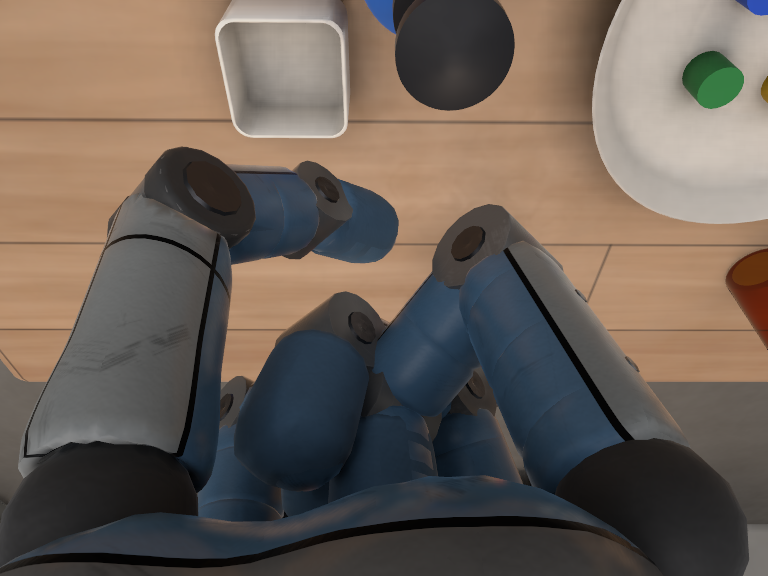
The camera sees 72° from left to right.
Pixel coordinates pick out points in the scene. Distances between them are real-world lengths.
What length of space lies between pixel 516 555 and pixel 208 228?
0.172ft

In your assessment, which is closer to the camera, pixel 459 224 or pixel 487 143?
pixel 459 224

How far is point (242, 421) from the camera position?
68 mm

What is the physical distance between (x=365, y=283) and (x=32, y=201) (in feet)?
0.96

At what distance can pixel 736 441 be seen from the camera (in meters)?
2.29

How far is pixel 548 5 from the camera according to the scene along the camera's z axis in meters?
0.34

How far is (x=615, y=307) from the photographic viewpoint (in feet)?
1.79

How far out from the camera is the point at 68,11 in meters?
0.34

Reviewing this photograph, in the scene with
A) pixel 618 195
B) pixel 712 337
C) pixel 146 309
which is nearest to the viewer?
pixel 146 309

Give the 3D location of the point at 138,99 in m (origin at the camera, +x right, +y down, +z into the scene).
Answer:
(-0.177, -0.136, 0.384)

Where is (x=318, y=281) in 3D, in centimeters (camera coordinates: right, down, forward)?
(-6.3, -0.6, 51.6)

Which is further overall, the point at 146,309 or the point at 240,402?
the point at 240,402

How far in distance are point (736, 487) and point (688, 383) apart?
1.08 metres

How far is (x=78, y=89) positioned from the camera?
0.38 m

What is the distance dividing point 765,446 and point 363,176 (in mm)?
2646

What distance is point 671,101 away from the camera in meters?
0.38

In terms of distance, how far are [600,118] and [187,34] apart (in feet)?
0.92

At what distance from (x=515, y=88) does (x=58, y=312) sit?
0.49 meters

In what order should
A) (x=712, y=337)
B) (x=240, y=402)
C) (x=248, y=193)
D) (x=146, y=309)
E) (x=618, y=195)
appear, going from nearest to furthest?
1. (x=146, y=309)
2. (x=248, y=193)
3. (x=240, y=402)
4. (x=618, y=195)
5. (x=712, y=337)

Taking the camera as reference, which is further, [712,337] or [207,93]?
[712,337]

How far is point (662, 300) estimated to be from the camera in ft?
1.77

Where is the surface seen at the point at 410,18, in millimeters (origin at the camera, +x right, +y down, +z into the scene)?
(8, -78, 154)

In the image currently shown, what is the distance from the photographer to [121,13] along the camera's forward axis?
0.34 meters
